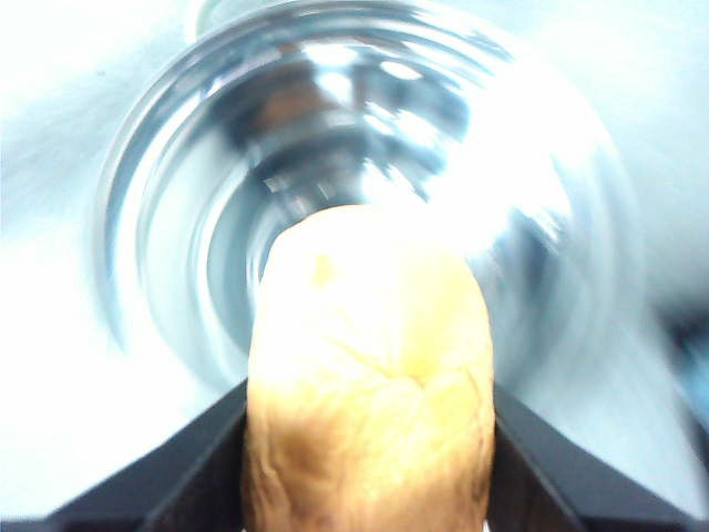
Along the camera's viewing axis, the potato at pixel x=372, y=389 is 8.6 centimeters out.
The image puts pixel x=633, y=242 at a depth of 34.6 centimeters.
The distance from the camera to pixel x=388, y=438 is 8.5 centimeters.
Along the camera's viewing axis, pixel x=21, y=259 is 35.1 centimeters out.
Pixel x=475, y=335 lies at roughly 10.1 centimeters from the camera.
The camera's distance to pixel x=8, y=242 is greater than its distance to pixel x=330, y=339 by 26.3 centimeters.
